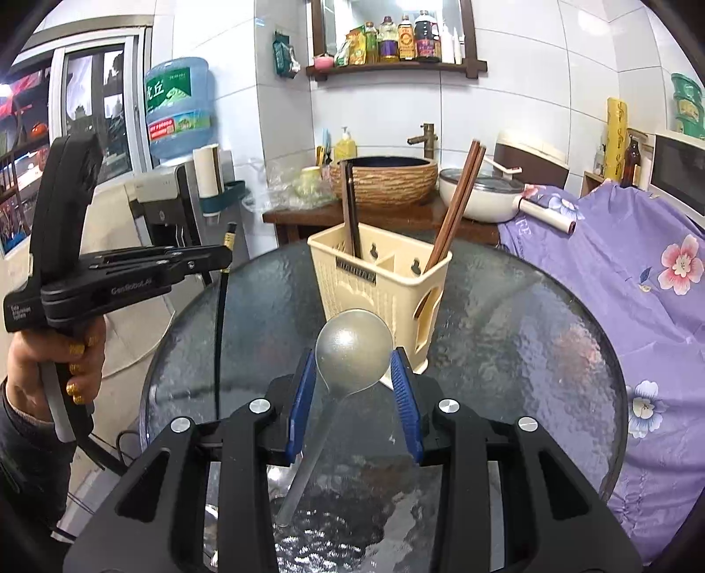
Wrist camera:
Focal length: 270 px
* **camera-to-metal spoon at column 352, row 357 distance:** 0.126 m
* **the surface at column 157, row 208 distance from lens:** 0.788 m
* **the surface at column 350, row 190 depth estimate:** 0.312 m
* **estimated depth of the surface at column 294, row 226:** 0.934 m
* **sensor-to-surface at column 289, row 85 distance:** 0.879 m
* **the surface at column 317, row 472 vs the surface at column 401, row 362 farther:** the surface at column 317, row 472
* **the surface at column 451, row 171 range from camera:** 0.803 m
